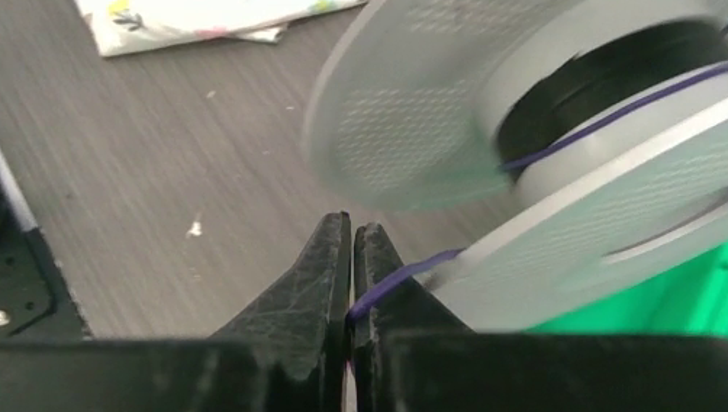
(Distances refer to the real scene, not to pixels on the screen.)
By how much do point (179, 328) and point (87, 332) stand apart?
0.066 m

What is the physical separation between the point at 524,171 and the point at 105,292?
37.6 cm

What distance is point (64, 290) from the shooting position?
470 mm

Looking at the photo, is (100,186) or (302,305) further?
(100,186)

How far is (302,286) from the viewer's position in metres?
0.101

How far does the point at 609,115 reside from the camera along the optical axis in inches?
6.67

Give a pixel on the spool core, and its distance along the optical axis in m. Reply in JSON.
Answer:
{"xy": [599, 99], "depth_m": 0.172}

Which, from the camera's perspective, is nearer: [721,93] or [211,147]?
[721,93]

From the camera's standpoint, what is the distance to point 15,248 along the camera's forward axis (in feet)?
1.547

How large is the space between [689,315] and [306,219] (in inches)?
10.72

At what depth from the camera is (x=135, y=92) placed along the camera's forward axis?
53.4cm

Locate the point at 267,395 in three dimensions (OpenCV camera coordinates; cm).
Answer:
(-0.6, 1.2, 4.2)

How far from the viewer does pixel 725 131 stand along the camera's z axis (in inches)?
4.86

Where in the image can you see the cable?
(406, 272)

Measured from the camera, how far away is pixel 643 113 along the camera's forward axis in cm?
16.6

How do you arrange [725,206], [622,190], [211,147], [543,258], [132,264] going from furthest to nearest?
1. [211,147]
2. [132,264]
3. [725,206]
4. [543,258]
5. [622,190]

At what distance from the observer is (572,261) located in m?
0.170

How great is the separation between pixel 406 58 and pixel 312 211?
1.092ft

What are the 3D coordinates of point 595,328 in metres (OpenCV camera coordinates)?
(0.174, 0.092, 0.480)
